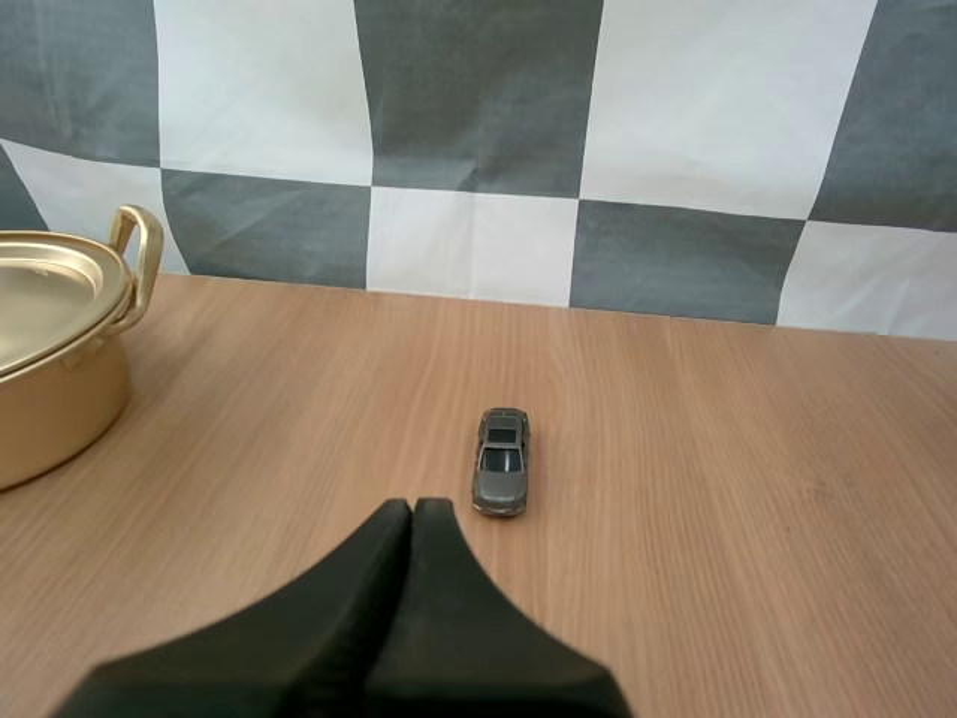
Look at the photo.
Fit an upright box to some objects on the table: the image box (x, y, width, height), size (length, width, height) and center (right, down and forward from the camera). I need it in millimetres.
gray toy car: [473, 408, 58, 108], [57, 25, 23], [12, 52, 287] mm

